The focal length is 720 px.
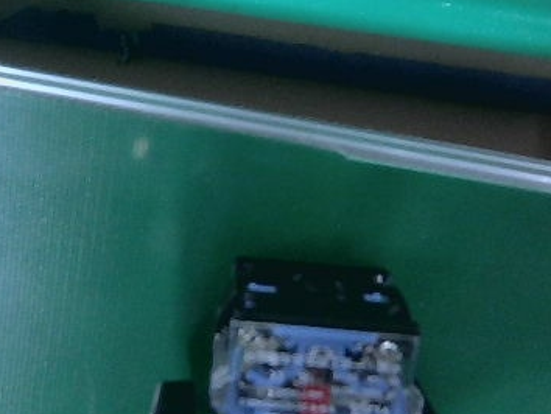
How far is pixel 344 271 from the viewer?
0.148 metres

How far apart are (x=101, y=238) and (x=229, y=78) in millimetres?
75

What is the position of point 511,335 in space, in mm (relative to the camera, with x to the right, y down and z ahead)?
(50, 27, 159)

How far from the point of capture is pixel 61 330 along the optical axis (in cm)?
15.7

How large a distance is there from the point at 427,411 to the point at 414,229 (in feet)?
0.116

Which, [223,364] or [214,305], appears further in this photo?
[214,305]

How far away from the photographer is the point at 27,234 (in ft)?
0.490

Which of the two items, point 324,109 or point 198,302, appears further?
point 324,109

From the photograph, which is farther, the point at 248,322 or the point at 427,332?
the point at 427,332

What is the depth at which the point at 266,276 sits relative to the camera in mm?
143

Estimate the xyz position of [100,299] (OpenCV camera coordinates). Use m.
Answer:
(-0.038, 0.020, 0.155)

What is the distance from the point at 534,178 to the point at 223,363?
0.072 m

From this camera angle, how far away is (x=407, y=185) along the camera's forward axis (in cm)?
14.6

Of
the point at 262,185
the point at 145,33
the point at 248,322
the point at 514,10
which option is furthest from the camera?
the point at 145,33

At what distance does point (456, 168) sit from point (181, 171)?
5.5 cm

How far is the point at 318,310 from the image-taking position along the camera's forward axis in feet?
0.429

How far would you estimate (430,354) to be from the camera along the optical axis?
159 mm

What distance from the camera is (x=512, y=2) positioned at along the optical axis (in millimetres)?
184

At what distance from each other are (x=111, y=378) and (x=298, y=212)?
0.187ft

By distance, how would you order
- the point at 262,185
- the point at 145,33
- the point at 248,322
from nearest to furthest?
the point at 248,322 < the point at 262,185 < the point at 145,33

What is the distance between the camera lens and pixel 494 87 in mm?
210

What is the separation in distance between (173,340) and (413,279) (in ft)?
0.174

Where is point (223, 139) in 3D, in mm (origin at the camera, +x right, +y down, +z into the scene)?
(-10, -14, 142)
